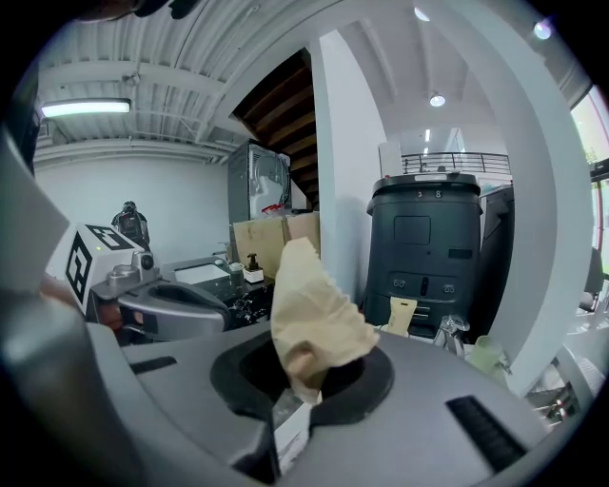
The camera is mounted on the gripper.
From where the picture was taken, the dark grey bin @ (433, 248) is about 489 mm away.
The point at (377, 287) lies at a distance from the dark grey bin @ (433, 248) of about 324 mm.
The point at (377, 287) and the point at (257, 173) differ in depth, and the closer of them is the point at (377, 287).
